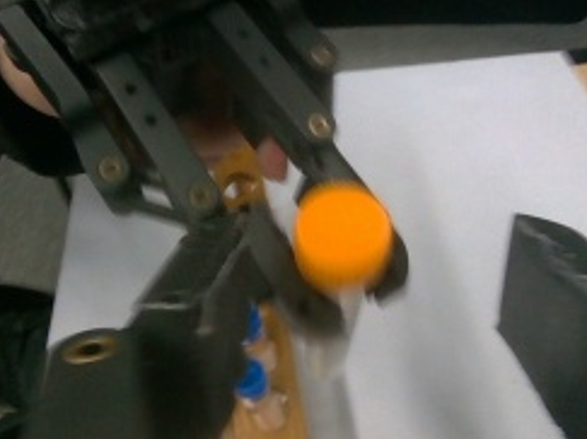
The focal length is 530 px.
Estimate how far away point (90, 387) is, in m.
0.060
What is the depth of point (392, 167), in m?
0.471
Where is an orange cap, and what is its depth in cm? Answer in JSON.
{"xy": [341, 225], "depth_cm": 11.2}
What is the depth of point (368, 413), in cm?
34.6
